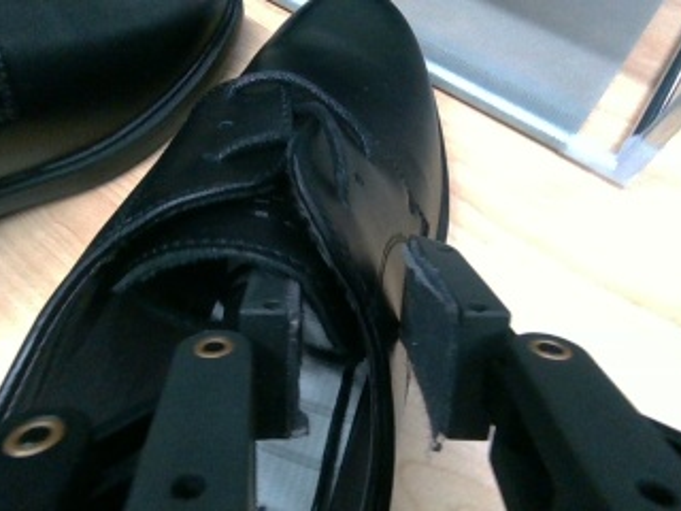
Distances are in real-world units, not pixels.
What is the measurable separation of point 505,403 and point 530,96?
228 millimetres

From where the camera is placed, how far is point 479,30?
0.915ft

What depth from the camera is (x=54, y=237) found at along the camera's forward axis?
19.3 centimetres

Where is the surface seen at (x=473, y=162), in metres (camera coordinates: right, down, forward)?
(0.065, -0.046, 0.234)

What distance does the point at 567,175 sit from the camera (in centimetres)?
23.7

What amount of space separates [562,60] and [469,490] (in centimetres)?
23.7

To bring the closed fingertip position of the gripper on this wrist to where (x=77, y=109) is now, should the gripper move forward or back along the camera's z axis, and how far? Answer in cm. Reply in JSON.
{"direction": "forward", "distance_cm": 7.0}

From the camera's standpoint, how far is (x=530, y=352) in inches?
2.81

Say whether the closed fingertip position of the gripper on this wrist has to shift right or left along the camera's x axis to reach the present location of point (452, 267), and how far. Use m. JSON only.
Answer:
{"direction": "right", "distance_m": 0.020}

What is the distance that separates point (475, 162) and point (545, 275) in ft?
0.212

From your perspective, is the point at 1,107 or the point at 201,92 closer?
the point at 1,107

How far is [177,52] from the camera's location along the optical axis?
20.7 centimetres

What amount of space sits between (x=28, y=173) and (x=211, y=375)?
17.7 centimetres

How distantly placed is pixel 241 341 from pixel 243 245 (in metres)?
0.026

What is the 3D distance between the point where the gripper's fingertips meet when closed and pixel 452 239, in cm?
11.1

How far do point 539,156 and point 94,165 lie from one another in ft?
0.702

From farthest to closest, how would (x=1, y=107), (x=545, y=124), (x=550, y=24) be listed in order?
1. (x=550, y=24)
2. (x=545, y=124)
3. (x=1, y=107)

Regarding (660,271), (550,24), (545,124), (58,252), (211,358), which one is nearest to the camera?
(211,358)

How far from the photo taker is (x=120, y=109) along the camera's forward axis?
0.645 feet

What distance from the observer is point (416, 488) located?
0.163m

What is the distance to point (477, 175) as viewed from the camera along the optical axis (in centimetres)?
23.1

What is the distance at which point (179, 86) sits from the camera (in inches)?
8.46

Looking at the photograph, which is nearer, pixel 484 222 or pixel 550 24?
pixel 484 222

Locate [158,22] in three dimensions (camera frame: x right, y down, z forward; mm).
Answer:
(-80, -102, 196)

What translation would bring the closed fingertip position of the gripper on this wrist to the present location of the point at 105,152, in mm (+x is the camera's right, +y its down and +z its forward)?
(-106, -52, 86)

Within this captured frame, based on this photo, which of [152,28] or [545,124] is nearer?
[152,28]

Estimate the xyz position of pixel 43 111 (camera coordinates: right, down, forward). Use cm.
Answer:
(-11.7, -5.7, 17.3)
